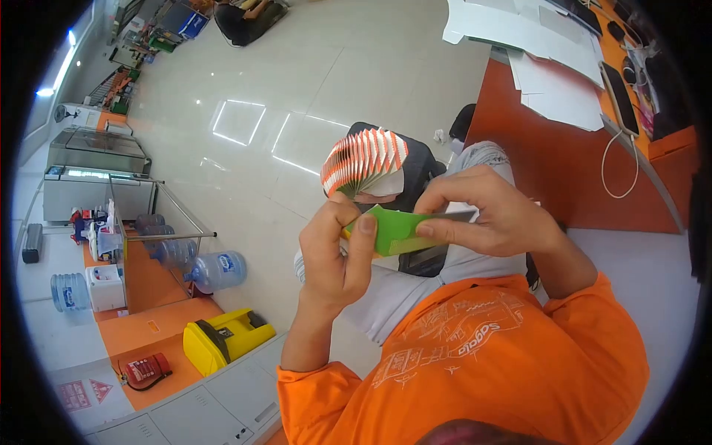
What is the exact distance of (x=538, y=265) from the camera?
23.2cm

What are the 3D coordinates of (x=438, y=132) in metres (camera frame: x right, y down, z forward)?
(0.400, -0.482, 1.065)

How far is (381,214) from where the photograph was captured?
0.636 feet

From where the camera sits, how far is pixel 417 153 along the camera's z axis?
66.5 centimetres

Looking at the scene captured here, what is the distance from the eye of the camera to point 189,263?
1.50 meters

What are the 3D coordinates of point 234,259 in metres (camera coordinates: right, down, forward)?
(-0.849, 0.236, 1.352)

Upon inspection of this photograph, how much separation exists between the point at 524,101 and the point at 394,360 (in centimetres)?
43.6

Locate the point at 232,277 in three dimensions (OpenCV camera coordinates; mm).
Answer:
(-864, 353, 1328)

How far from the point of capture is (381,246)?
0.673 ft

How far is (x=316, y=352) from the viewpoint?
285mm

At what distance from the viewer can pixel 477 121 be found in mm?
516

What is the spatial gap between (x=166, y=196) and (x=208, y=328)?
1885mm

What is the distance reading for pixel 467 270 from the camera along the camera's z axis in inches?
20.43

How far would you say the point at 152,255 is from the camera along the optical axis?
127.5cm

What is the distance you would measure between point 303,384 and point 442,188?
322 mm
